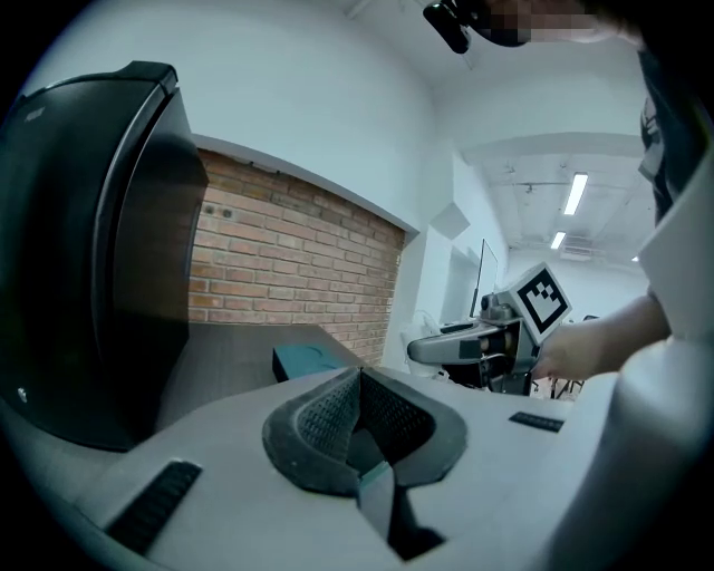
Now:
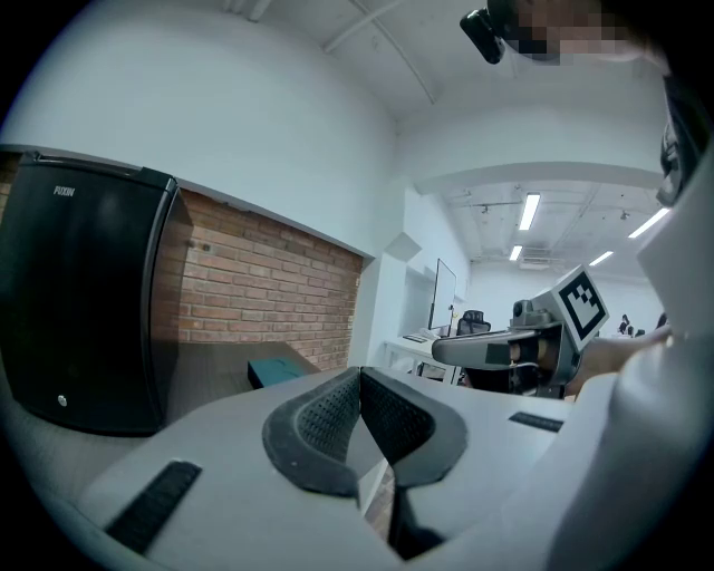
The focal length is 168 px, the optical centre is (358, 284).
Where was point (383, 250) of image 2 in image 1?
[429, 223]
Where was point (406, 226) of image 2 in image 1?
[456, 196]
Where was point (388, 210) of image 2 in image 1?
[434, 178]
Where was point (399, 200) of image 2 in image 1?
[446, 167]
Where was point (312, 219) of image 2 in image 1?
[352, 181]
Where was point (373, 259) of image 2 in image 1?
[417, 233]
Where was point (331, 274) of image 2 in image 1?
[371, 249]
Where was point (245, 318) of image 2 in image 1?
[273, 296]
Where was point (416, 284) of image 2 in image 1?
[459, 268]
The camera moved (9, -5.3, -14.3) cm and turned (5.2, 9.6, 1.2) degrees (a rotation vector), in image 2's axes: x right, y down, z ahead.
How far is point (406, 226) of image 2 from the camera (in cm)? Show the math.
Same point in image 1: (456, 196)
Lens distortion: too large to triangulate
Depth by eye ≈ 125.0 cm
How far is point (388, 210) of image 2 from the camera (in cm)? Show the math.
Same point in image 1: (434, 178)
Lens distortion: too large to triangulate
Depth by eye ≈ 130.8 cm
